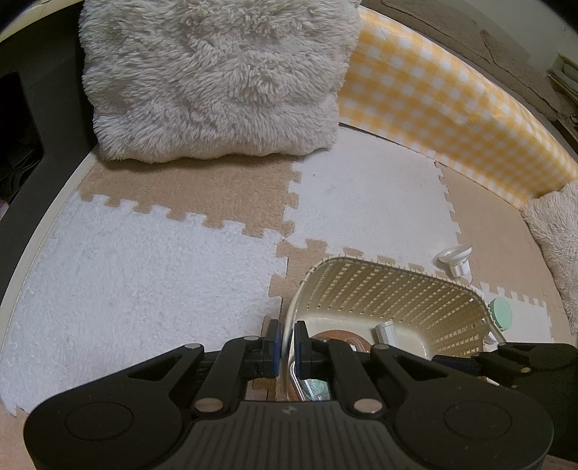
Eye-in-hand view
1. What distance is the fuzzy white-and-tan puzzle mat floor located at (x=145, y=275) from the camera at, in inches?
9.8 in.
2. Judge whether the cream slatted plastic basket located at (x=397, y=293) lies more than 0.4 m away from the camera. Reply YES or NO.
NO.
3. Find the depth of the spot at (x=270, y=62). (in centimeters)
23.4 cm.
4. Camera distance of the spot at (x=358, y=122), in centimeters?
44.8 cm.
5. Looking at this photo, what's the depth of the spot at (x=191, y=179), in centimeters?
32.3 cm.
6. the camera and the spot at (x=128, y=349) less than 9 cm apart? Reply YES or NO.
NO.
